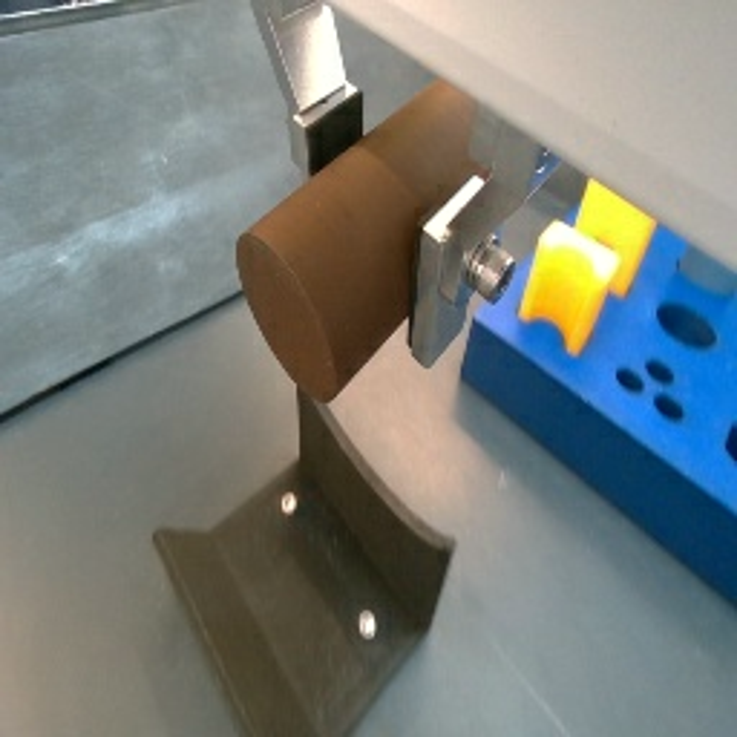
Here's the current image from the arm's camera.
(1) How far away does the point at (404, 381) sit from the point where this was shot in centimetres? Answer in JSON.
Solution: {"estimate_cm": 36.8}
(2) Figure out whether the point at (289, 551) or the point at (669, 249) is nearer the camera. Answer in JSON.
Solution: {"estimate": "point at (289, 551)"}
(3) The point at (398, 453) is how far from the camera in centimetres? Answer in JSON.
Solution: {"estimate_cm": 32.8}
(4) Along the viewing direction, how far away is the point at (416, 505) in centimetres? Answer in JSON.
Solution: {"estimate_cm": 30.6}
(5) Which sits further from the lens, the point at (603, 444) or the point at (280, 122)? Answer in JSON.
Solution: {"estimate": "point at (280, 122)"}
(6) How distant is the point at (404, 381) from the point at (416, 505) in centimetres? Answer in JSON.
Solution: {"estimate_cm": 8.8}
